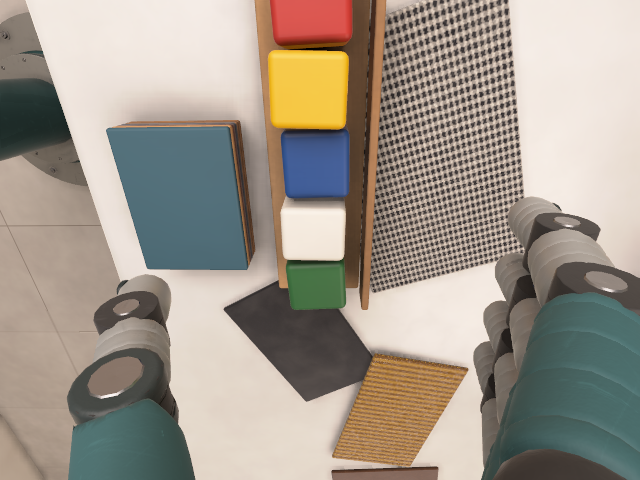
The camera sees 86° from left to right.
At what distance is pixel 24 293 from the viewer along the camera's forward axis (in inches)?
54.32

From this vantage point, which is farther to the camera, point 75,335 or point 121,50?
point 75,335

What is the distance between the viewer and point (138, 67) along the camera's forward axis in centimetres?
34.4

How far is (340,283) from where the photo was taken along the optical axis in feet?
1.14

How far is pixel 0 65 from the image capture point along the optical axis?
87.4 cm

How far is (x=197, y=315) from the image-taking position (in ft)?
1.60

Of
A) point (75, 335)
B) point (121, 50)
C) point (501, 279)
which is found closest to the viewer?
point (501, 279)

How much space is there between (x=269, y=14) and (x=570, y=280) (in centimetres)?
32.0

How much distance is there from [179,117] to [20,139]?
673 millimetres

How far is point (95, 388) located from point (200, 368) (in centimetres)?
49.4

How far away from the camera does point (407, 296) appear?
46.3 centimetres

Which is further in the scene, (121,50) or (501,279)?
(121,50)

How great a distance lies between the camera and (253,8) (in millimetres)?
319

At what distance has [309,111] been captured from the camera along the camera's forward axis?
26.2cm

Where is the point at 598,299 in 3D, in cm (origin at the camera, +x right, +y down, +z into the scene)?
(5.3, 1.1, 6.5)

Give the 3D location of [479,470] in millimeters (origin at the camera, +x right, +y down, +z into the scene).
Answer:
(298, 431, 639)

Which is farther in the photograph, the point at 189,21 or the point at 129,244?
the point at 129,244

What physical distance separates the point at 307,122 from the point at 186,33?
0.565ft

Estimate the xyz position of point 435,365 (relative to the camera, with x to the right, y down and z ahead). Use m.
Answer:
(0.172, 0.187, 0.508)

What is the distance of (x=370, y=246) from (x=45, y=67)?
1.02 m

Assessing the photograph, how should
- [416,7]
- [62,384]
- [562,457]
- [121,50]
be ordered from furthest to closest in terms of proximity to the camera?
[62,384]
[121,50]
[416,7]
[562,457]

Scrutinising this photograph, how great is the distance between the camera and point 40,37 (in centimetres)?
33.6

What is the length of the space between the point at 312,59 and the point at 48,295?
161.5 cm
